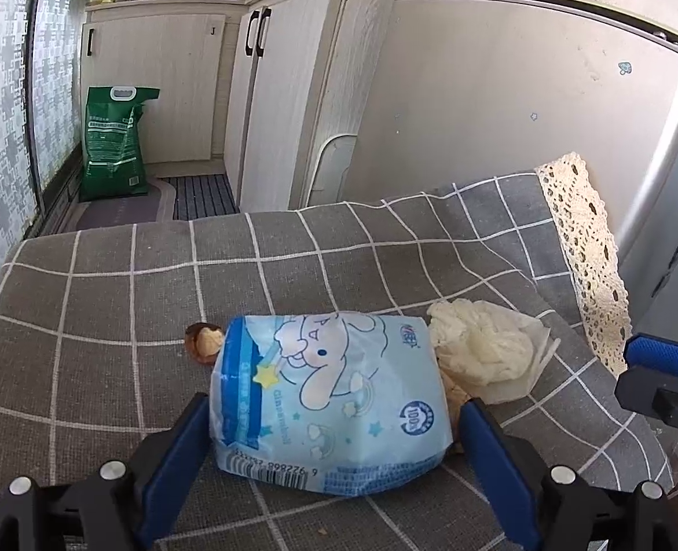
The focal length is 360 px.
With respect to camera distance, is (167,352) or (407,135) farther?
(407,135)

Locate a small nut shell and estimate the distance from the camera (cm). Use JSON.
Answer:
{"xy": [204, 341], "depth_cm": 13.2}

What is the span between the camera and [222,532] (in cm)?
7.6

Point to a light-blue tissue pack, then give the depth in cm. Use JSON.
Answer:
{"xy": [333, 401], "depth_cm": 10.6}

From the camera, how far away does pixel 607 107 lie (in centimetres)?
17.8

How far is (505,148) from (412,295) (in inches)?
6.90

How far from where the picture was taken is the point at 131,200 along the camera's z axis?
1.08 meters

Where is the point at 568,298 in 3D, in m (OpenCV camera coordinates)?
(0.167, 0.014, 0.219)

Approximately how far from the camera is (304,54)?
499mm

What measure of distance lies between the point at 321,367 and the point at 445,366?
0.169 ft

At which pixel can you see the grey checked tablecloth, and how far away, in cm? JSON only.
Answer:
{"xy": [107, 297], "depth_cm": 13.5}

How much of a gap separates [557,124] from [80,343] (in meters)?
0.32

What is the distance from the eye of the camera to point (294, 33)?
53.6 cm

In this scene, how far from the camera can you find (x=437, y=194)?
25.8cm

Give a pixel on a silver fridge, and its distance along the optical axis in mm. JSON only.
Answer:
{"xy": [540, 124], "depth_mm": 232}

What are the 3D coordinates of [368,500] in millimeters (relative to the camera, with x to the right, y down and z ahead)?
(9, 70, 94)

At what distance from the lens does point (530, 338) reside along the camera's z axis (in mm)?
161

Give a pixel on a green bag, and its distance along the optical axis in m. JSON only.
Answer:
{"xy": [116, 144], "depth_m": 0.999}

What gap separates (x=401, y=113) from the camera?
40.2 cm

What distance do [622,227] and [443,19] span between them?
285 millimetres

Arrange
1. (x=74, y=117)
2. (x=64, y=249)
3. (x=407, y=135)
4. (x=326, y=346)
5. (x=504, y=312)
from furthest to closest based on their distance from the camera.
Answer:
(x=74, y=117)
(x=407, y=135)
(x=504, y=312)
(x=64, y=249)
(x=326, y=346)

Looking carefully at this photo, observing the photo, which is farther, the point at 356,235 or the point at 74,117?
the point at 74,117

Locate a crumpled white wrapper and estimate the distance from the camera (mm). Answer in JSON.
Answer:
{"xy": [488, 349], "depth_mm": 150}
